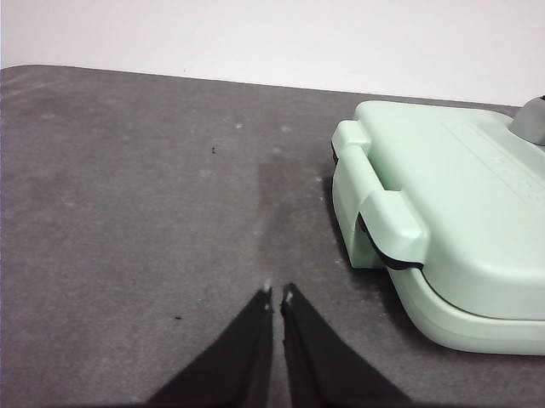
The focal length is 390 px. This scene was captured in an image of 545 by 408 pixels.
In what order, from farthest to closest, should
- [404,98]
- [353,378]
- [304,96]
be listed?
[404,98] > [304,96] > [353,378]

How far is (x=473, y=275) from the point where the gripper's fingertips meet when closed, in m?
0.122

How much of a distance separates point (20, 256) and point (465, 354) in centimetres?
31.4

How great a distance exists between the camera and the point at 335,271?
0.303 meters

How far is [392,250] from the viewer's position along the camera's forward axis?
0.752 ft

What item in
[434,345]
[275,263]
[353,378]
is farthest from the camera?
[275,263]

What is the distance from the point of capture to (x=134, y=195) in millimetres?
359

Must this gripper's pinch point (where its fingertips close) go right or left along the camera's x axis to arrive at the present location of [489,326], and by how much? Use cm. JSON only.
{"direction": "right", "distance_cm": 11.1}

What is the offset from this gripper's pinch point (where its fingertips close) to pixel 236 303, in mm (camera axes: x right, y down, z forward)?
(-30, 38, 143)

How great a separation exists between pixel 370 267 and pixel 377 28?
50.3cm

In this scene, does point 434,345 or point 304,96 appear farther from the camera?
point 304,96

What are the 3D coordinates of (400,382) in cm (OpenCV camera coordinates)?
(7.2, 10.6, 23.0)

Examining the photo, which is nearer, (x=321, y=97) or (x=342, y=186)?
(x=342, y=186)

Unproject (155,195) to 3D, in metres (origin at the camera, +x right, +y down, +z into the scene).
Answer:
(-0.115, -0.008, 0.361)

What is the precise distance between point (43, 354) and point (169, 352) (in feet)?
0.228

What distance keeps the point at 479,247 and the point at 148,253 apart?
0.738 ft

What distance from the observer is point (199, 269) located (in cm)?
28.9

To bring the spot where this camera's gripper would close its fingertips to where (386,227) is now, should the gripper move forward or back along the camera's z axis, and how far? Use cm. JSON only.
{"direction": "forward", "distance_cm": 11.0}

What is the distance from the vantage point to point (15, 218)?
12.32 inches

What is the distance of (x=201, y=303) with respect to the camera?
10.33 inches

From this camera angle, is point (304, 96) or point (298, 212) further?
point (304, 96)

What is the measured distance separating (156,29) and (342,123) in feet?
1.410

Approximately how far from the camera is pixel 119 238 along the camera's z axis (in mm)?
307

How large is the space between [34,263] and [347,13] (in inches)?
22.90

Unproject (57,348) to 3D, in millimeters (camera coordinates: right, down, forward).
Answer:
(-127, 83, 223)

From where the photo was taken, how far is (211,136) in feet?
1.587

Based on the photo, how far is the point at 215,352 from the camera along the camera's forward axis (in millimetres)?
82
